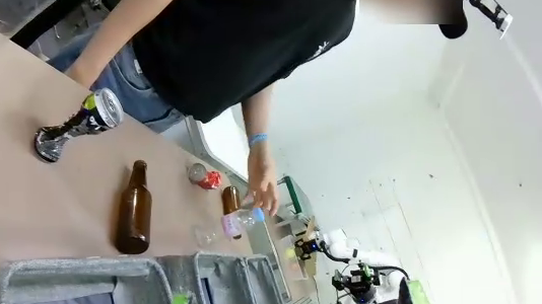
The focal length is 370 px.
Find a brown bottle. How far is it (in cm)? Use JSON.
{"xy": [133, 229], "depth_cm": 55.8}
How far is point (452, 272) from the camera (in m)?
3.094
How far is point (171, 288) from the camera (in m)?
0.559
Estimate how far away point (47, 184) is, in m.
0.461
